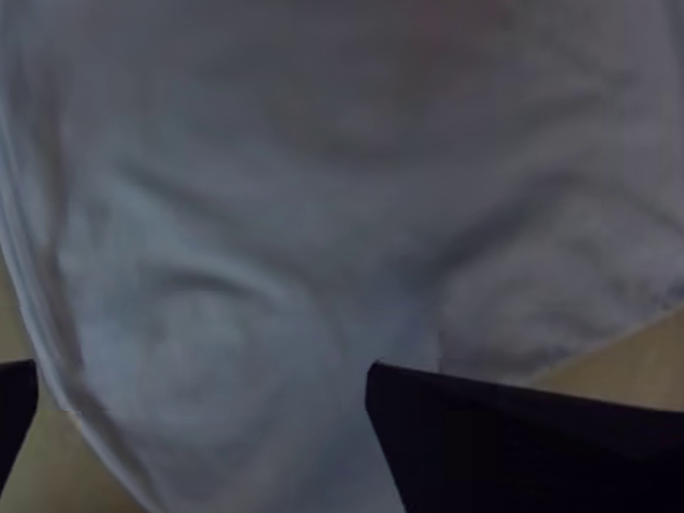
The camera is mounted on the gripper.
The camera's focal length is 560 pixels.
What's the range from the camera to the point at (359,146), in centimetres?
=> 23.7 cm
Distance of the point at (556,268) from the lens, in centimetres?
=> 30.9 cm
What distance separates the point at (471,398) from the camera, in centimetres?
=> 8.0 cm
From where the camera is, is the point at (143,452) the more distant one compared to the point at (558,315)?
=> nope
